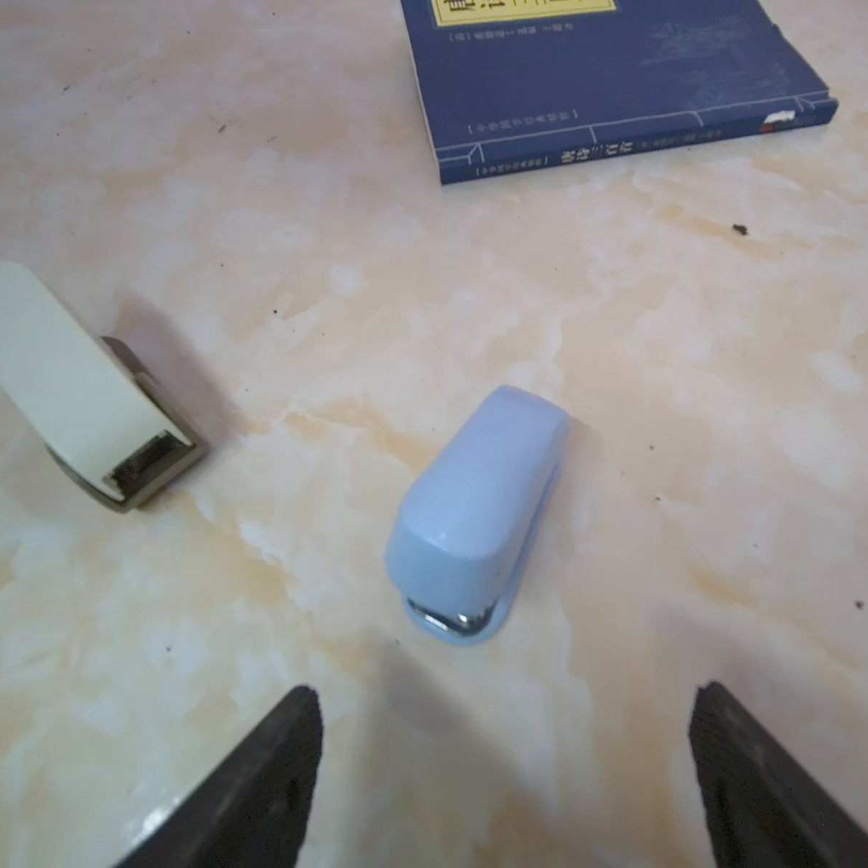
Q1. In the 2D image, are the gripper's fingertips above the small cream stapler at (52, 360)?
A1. No.

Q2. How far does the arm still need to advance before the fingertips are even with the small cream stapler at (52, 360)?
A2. About 5.6 cm.

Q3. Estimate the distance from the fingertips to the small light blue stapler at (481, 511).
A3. About 3.6 cm.

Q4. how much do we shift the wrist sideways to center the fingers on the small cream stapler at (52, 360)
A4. Left 11.1 cm.

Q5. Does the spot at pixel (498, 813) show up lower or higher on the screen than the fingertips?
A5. Lower.

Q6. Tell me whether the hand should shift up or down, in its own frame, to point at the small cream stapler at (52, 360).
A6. Up.

